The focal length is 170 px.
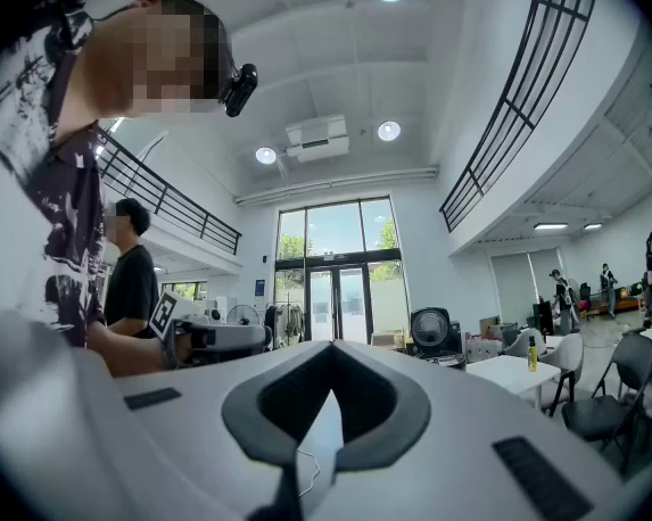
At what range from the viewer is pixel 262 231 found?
5.18 m

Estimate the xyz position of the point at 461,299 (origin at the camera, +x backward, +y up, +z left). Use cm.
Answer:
(-336.4, -95.2, -321.3)

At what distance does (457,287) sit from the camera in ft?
11.35

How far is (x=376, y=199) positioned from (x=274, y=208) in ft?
10.57

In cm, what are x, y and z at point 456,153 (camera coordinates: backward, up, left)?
(-288.9, 245.2, -293.9)

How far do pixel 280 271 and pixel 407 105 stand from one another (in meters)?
5.78

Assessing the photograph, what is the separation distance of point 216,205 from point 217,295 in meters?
2.74

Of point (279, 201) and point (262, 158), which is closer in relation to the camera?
point (262, 158)

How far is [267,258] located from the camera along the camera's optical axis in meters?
4.83

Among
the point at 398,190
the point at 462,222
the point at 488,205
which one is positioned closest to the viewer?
the point at 488,205

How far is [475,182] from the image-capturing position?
244.1cm

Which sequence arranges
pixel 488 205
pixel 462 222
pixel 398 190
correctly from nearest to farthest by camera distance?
pixel 488 205
pixel 462 222
pixel 398 190

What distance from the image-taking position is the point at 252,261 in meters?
4.95

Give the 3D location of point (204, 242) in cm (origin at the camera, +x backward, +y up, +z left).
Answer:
(-356.4, 40.3, 284.7)

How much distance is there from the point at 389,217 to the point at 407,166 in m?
1.73

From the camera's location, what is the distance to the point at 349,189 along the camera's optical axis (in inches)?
190.41

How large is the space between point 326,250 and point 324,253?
0.07 metres

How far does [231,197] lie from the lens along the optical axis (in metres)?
5.05

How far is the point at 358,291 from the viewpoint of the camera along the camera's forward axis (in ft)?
14.15

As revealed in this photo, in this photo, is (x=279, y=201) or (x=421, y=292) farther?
(x=279, y=201)

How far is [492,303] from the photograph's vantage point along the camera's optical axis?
3.11 metres

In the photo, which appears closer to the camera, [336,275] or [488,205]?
[488,205]

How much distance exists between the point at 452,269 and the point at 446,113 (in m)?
3.67
